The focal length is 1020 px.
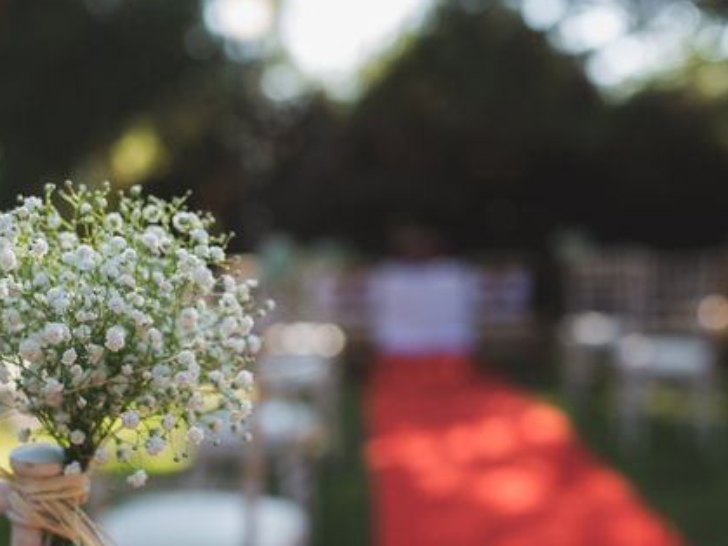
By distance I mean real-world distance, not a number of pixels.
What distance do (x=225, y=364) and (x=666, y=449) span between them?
5.23 metres

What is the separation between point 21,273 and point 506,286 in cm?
846

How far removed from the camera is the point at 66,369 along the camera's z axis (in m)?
0.95

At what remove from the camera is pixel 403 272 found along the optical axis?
8848 mm

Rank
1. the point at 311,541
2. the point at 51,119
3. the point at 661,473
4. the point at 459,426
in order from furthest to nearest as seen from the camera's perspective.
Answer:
the point at 51,119 > the point at 459,426 > the point at 661,473 > the point at 311,541

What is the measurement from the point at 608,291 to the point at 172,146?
6.58 metres

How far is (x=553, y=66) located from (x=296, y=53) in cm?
426

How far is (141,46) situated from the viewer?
11.1 m

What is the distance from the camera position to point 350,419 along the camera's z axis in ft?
22.1

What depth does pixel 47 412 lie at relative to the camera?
3.20 ft

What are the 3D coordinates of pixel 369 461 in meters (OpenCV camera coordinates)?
(0.03, 1.02, 5.47)

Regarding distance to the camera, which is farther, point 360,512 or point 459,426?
point 459,426

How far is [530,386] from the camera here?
8200 millimetres

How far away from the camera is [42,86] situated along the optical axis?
1084cm

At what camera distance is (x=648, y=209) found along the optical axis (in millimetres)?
11093

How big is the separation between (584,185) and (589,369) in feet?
11.5

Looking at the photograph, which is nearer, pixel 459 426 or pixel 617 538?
pixel 617 538

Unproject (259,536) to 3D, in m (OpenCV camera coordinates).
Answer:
(-0.25, 0.64, 2.44)

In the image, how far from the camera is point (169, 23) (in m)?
11.2

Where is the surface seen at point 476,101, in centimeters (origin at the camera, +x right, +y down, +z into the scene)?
(112, -170, 1028)

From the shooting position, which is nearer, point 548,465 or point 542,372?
point 548,465

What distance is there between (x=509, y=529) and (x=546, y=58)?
6.98 meters

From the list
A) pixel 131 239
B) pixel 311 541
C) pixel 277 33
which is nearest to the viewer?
pixel 131 239
